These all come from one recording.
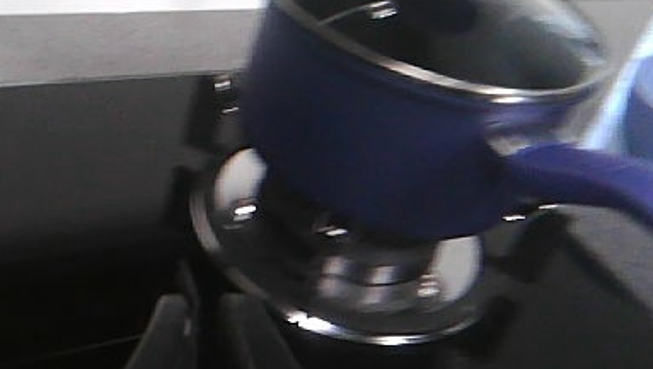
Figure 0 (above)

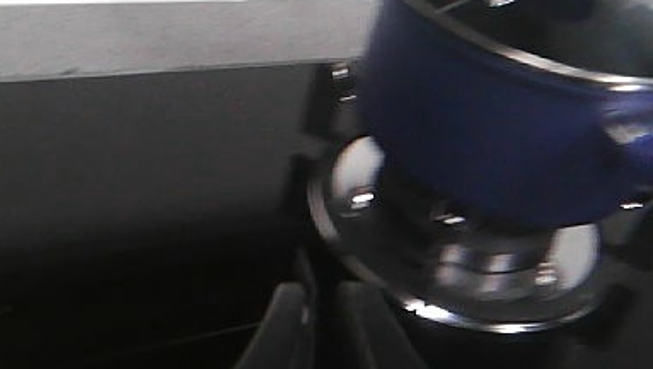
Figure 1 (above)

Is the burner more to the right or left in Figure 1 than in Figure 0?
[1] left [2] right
2
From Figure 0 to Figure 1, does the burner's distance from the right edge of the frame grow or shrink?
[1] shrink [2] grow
1
